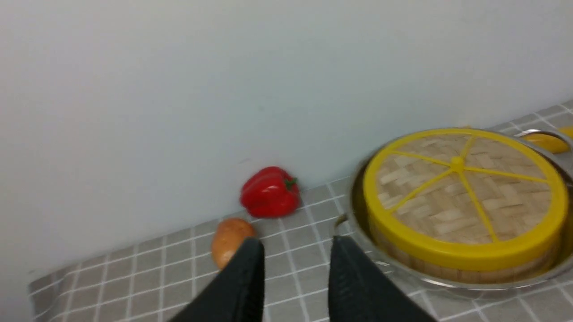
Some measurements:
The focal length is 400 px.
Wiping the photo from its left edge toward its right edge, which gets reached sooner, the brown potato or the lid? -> The brown potato.
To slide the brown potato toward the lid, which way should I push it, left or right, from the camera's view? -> Right.
